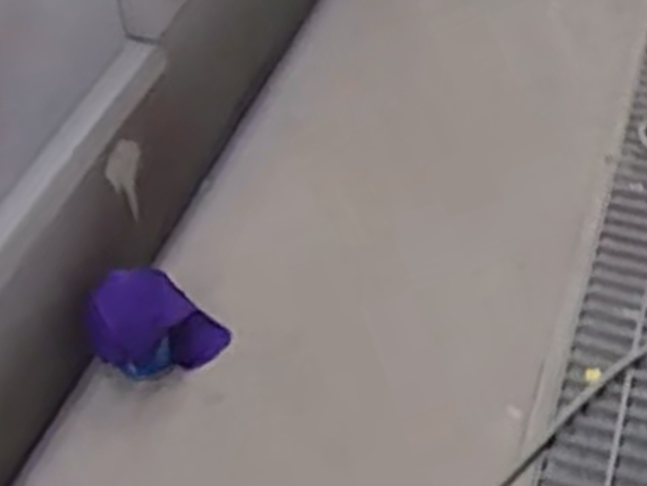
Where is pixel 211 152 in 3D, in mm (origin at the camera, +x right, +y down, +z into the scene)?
(-211, -172, 2159)

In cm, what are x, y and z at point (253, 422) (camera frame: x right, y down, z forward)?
(-11.1, 28.8, 181.6)

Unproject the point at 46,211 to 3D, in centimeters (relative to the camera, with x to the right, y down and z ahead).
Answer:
(-39.1, -4.4, 163.9)

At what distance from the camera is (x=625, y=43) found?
2466mm

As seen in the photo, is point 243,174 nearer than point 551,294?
No

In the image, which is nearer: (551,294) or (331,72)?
(551,294)

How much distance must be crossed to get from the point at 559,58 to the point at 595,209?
476mm

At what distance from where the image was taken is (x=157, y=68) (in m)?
1.865

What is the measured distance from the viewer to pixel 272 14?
7.676 ft

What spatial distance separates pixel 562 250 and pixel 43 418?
97.2 centimetres

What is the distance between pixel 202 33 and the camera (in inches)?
79.24

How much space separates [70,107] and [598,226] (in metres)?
1.022

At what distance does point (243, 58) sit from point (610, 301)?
0.865 m

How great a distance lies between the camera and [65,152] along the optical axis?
1.639 metres

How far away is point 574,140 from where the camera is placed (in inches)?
90.89

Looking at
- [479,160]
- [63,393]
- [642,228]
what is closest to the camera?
[63,393]

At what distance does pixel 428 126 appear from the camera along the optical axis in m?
2.408

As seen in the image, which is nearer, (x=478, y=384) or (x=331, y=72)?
(x=478, y=384)

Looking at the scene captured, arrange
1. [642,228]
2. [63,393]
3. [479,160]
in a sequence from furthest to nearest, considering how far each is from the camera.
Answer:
[479,160] → [642,228] → [63,393]

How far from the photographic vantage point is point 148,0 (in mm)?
1806

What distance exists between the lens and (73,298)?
182.5 centimetres

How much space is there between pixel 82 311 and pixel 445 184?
791mm

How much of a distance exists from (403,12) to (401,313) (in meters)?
0.975
